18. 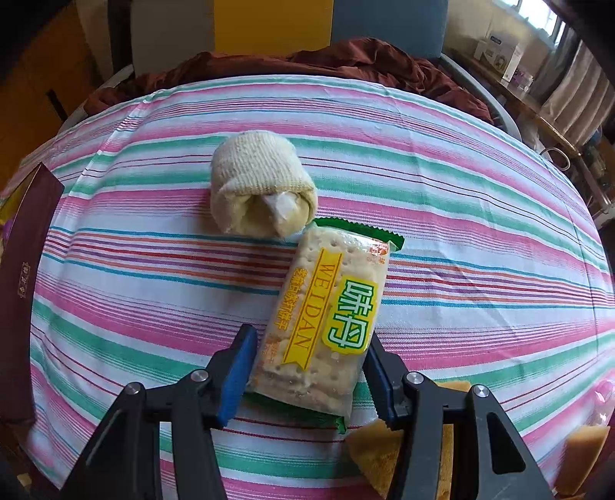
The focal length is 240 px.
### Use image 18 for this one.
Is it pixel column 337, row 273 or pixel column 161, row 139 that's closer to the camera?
Pixel column 337, row 273

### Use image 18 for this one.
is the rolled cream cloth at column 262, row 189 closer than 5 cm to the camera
Nope

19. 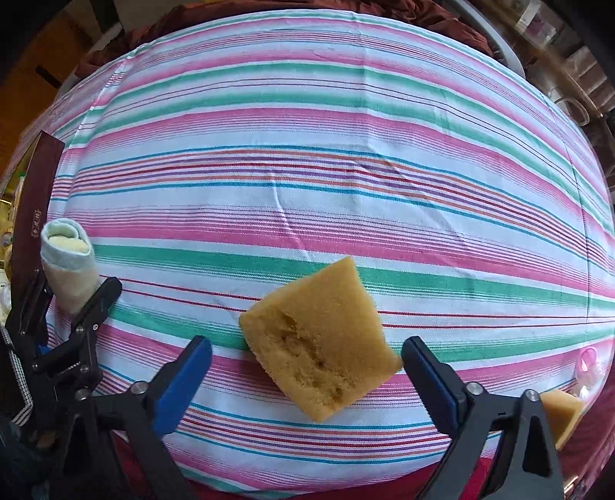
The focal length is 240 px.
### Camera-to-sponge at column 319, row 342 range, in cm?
Approx. 9.9 cm

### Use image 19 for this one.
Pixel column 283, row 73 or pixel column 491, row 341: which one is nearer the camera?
Pixel column 491, row 341

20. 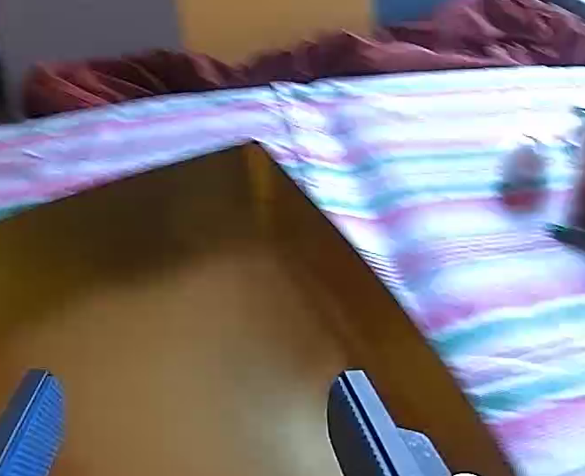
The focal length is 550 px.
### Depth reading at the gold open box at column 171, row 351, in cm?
Approx. 29.3 cm

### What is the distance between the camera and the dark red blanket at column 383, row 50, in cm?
Approx. 56.2 cm

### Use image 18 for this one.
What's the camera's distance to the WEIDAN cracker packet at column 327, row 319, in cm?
Approx. 10.3 cm

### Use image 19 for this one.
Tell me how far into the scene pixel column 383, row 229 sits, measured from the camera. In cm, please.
Approx. 13.7 cm

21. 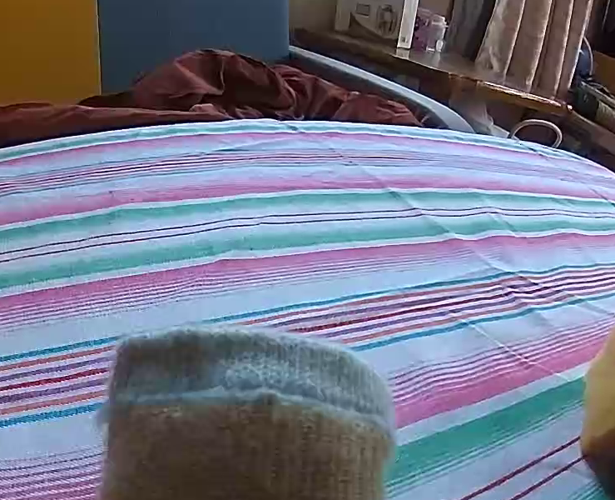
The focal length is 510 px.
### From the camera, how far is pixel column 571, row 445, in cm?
Approx. 16.5 cm

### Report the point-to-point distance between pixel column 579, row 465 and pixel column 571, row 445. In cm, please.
Approx. 1.0 cm

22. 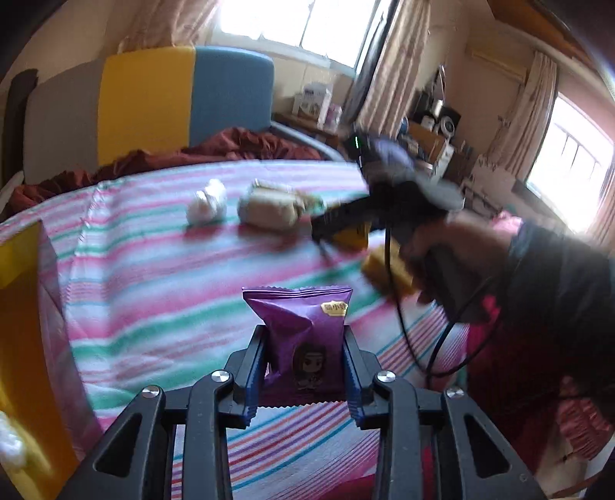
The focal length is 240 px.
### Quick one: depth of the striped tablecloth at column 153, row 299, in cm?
Approx. 17.5 cm

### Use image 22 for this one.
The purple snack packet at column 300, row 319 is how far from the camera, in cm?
Approx. 10.2 cm

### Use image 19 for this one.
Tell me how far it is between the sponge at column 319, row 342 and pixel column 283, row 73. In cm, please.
Approx. 20.6 cm

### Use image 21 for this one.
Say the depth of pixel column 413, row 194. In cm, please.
Approx. 35.2 cm

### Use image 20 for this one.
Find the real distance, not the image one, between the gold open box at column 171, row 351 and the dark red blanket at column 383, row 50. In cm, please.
Approx. 41.3 cm

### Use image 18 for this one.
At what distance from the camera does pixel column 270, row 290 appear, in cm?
Approx. 12.8 cm

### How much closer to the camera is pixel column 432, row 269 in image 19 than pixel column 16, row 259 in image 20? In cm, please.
19.2 cm

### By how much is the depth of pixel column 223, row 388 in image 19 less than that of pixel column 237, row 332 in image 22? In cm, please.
4.8 cm

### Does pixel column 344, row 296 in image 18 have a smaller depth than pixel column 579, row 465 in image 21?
Yep

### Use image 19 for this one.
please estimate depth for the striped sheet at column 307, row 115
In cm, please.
Approx. 14.5 cm

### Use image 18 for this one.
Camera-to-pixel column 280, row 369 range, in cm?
Approx. 9.6 cm

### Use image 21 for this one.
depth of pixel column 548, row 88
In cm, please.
Approx. 156.3 cm

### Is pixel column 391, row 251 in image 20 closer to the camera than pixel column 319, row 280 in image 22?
Nope

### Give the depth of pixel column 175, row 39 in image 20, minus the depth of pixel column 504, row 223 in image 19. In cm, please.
82.4 cm

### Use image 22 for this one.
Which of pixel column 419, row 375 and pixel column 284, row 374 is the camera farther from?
Pixel column 419, row 375

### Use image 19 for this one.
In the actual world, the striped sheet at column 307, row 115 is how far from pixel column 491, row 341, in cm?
Approx. 21.0 cm

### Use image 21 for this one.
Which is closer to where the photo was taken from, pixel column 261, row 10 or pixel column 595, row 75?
Pixel column 261, row 10

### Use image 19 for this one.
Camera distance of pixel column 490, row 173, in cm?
Approx. 13.8 cm

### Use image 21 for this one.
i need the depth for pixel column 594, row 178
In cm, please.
Approx. 58.5 cm

